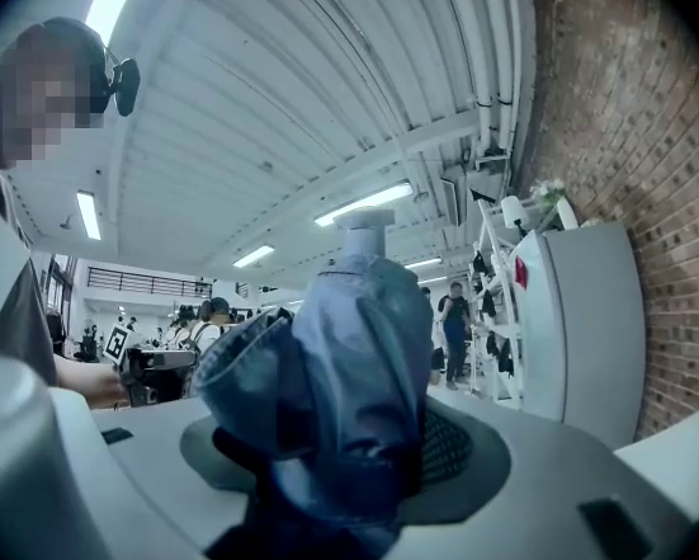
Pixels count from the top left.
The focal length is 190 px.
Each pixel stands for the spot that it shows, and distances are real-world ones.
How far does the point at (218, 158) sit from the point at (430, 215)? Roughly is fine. I get 3.2 metres.
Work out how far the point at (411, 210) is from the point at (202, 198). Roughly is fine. About 3.1 metres.
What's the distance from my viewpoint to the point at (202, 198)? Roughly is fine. The depth is 2.0 metres.
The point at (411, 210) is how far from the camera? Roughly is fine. Close to 3.0 metres.
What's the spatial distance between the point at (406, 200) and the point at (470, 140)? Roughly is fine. Somewhere around 1.2 metres.
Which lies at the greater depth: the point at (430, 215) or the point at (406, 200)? I think the point at (430, 215).
